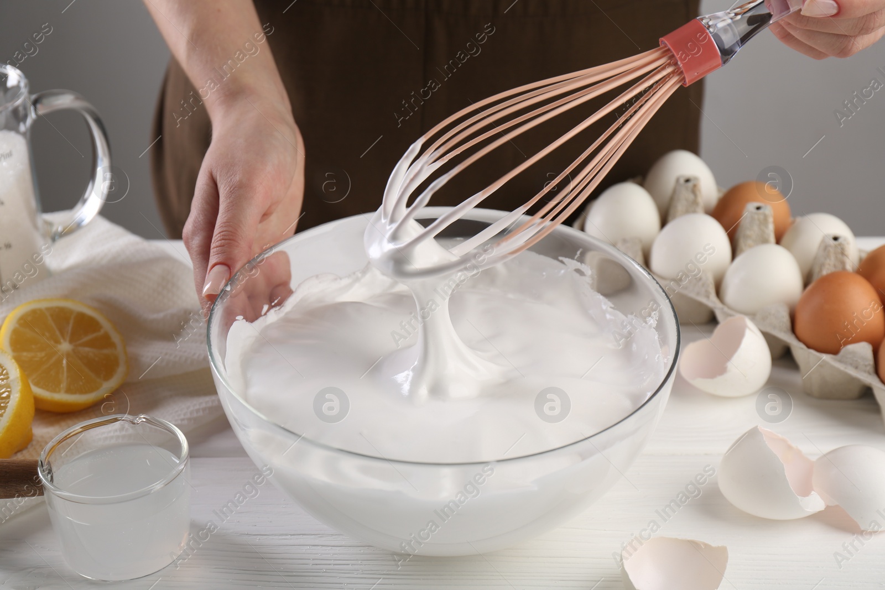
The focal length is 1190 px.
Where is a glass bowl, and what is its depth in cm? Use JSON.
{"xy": [438, 486], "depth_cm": 50.1}
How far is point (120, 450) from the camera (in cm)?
59.5
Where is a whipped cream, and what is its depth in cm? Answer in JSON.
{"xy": [449, 361], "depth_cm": 58.1}
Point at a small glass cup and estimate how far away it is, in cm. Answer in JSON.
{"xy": [118, 495], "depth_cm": 54.1}
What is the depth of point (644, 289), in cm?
61.5
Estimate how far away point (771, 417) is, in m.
0.668
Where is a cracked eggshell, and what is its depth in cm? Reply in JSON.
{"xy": [768, 477], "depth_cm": 58.0}
